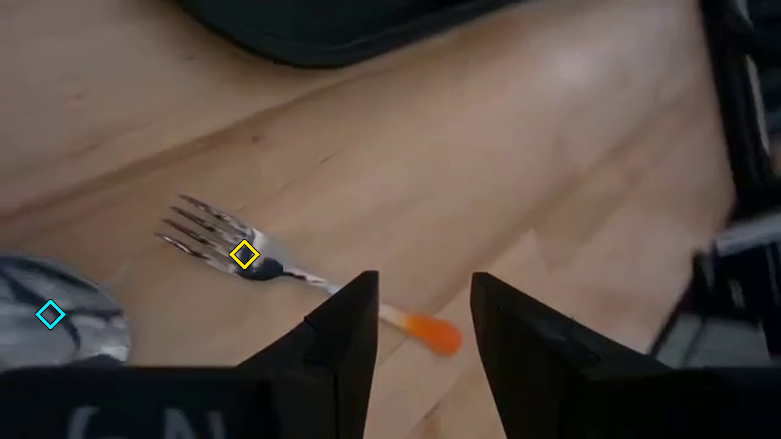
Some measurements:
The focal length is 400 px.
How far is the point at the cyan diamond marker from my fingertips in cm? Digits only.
12.9
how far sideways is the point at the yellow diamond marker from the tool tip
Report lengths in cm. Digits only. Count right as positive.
-7.5
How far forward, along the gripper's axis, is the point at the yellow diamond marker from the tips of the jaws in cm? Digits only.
6.1
